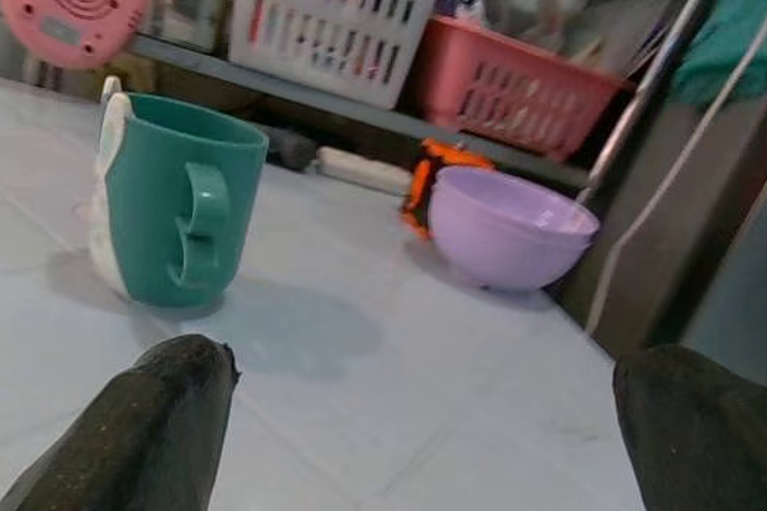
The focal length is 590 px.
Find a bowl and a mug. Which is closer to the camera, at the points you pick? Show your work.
Bowl: pixel (510, 228), depth ≈ 46.2 cm
Mug: pixel (175, 201), depth ≈ 27.7 cm
Compare the depths: 27.7 < 46.2
Closer: mug
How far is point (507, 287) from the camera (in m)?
0.50
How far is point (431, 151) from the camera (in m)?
0.60
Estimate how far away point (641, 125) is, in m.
0.80
